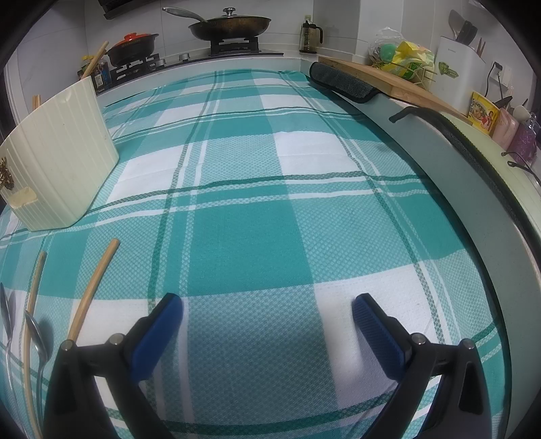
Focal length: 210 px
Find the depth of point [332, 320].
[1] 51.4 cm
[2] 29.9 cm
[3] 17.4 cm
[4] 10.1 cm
4

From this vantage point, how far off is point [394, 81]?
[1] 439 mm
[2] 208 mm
2

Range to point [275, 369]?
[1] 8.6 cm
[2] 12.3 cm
1

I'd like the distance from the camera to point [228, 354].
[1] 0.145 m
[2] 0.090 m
2

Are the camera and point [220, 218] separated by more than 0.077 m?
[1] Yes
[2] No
1

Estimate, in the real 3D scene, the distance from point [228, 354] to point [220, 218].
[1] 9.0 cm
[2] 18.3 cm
1

